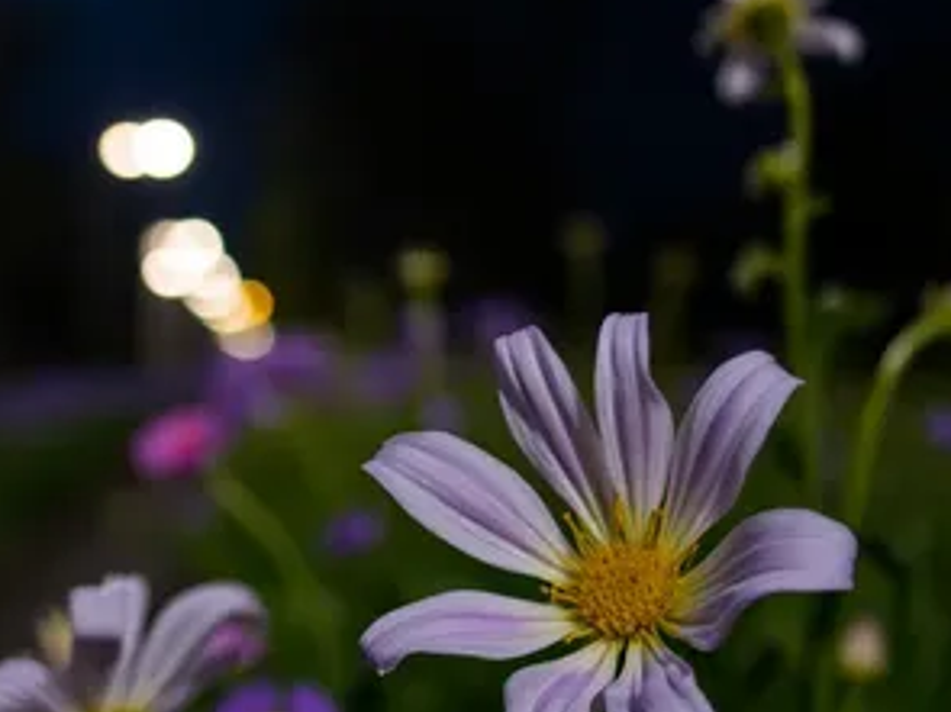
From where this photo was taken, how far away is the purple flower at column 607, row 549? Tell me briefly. I'd say 36.9cm.
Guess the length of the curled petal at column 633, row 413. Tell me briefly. Roughly 2.5cm.
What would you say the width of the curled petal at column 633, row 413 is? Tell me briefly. Best guess: 0.9cm.
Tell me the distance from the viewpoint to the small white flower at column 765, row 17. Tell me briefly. Close to 52.0cm.
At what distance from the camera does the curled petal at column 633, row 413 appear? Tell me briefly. 36.7cm, roughly.
